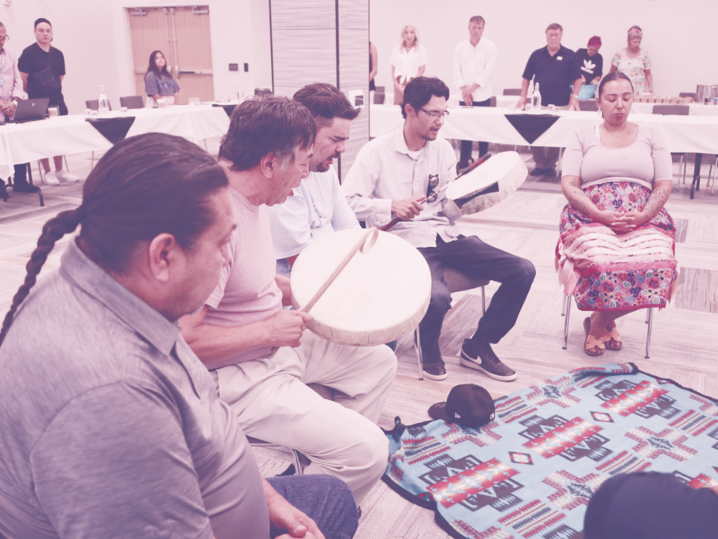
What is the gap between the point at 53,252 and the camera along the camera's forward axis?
14.1 feet

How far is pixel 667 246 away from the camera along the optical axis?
280 cm

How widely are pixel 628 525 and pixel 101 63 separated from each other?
11781 mm

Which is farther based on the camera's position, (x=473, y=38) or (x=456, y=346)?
(x=473, y=38)

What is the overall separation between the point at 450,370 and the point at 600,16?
322 inches

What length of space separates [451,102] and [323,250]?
6041mm

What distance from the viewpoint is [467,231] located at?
16.1 feet

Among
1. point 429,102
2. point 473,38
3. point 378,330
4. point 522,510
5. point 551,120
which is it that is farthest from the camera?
point 473,38

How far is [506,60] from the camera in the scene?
9856 mm

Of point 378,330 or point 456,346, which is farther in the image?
point 456,346

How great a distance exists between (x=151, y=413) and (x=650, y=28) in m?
9.97

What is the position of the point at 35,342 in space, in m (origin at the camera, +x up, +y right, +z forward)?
(-0.08, -0.36, 0.70)

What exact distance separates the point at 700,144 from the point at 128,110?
18.3ft

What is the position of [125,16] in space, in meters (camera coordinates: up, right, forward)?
(4.36, -4.02, 10.85)

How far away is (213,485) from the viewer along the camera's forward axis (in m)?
0.90

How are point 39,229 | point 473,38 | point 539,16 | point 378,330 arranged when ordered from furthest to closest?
point 539,16, point 473,38, point 39,229, point 378,330

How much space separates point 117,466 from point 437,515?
4.34 ft

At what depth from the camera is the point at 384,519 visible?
1815mm

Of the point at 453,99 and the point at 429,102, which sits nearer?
the point at 429,102

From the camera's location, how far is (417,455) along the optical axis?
211 cm

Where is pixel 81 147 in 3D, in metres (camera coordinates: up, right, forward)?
(1.06, -2.41, 5.48)

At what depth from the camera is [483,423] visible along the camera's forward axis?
2.28 m

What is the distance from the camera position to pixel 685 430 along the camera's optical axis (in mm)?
2248
